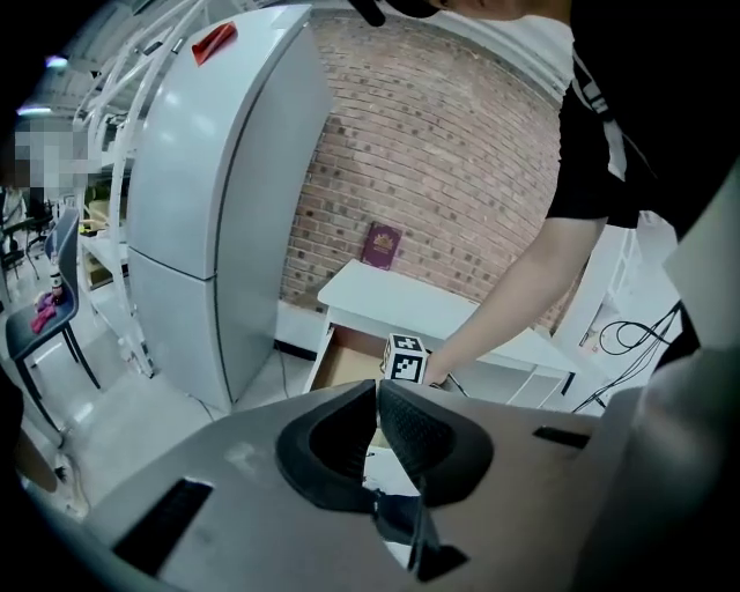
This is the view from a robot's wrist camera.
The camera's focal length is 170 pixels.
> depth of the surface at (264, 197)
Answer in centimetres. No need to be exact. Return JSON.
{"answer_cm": 48}
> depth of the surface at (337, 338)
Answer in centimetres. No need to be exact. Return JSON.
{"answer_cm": 54}
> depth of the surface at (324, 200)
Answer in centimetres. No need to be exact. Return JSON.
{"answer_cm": 80}
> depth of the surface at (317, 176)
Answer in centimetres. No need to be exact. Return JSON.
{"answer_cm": 75}
